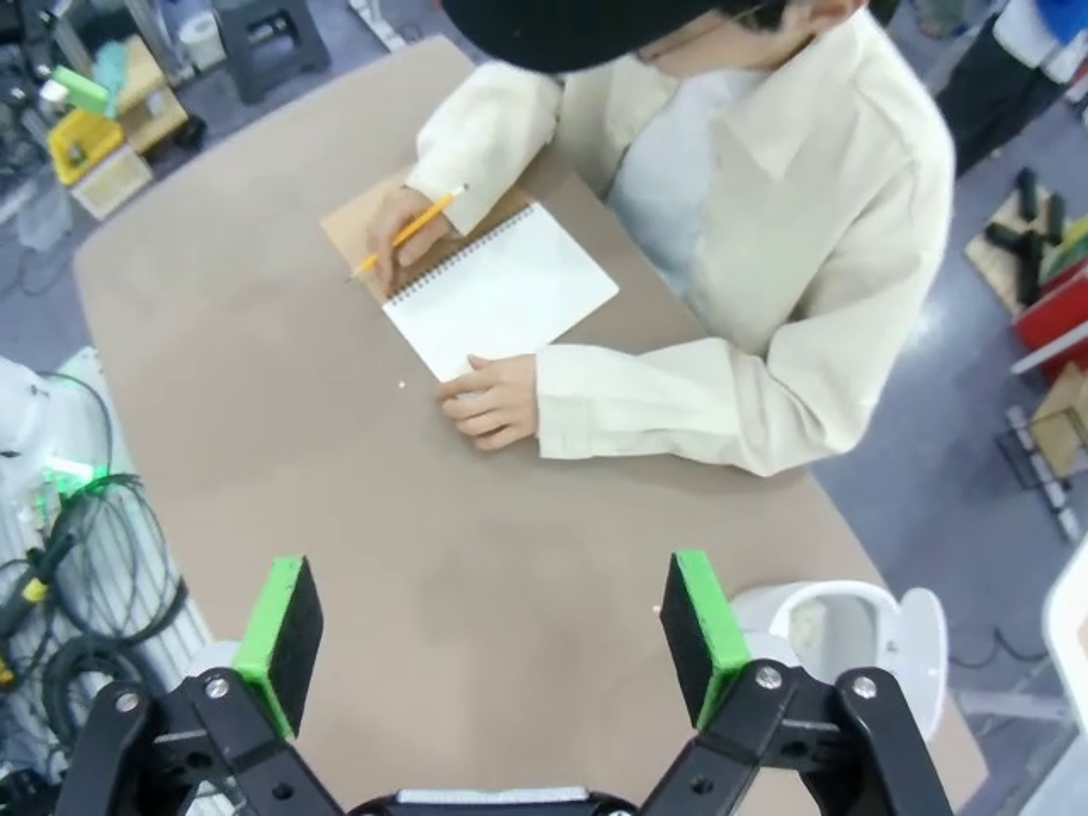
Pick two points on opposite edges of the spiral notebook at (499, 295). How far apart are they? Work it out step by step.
Physical size ~ 20.5 cm
Edges: (420, 354), (573, 241)
Size in pixels = sqrt((573 - 420)**2 + (354 - 241)**2) = 190 px
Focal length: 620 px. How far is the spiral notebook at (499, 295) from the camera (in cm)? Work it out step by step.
Depth = focal length * physical size / size in pixels = 620 * 20.5 / 190 = 66.9 cm
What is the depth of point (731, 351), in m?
0.56
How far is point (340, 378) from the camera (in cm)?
60.0
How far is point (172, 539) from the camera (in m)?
0.55
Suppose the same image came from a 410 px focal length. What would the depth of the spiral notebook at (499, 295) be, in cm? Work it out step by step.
Depth = focal length * physical size / size in pixels = 410 * 20.5 / 190 = 44.2 cm
